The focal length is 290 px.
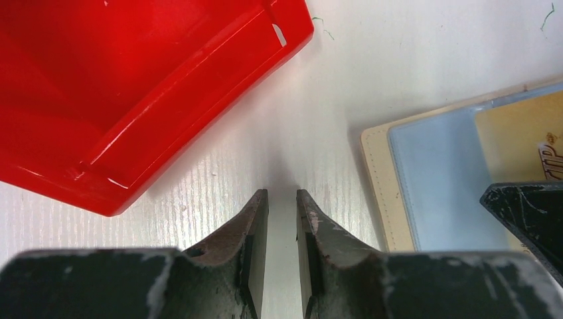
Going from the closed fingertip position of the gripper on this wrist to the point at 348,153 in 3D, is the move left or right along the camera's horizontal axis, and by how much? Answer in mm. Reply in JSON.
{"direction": "right", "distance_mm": 35}

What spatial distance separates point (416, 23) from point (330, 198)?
10.7 cm

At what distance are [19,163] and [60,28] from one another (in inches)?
3.75

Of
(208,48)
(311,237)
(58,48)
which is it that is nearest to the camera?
(311,237)

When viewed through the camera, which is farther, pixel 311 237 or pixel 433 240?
pixel 433 240

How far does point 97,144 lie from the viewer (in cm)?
10.8

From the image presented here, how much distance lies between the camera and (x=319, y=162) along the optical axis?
15.4 cm

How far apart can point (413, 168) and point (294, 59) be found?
0.09m

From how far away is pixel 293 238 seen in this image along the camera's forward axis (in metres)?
0.15

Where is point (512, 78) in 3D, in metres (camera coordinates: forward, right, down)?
(0.159, 0.127, -0.046)

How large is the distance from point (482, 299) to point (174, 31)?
0.17 meters

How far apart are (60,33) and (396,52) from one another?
0.18 meters

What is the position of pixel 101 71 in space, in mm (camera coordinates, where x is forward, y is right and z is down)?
(149, -97, -47)

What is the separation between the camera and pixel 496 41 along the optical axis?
6.25 inches

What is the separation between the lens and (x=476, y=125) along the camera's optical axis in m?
0.16

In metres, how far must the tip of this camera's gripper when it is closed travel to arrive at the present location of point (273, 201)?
0.007

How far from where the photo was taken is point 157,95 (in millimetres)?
109

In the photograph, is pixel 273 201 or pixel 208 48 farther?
pixel 273 201

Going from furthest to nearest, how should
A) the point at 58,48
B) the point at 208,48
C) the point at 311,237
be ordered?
the point at 58,48 > the point at 208,48 > the point at 311,237

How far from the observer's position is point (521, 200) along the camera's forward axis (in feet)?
0.40

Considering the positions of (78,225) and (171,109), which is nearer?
(171,109)

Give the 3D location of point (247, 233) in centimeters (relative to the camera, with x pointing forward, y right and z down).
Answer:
(8.7, -1.2, 2.2)

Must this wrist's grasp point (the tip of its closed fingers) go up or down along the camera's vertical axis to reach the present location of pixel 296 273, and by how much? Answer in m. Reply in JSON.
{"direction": "down", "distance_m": 0.042}

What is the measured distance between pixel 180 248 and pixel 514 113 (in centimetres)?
19.2

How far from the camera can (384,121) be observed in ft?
0.51

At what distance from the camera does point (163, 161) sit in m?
0.12

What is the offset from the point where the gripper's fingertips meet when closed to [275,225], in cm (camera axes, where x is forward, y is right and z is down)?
(0.4, -0.4, 1.6)
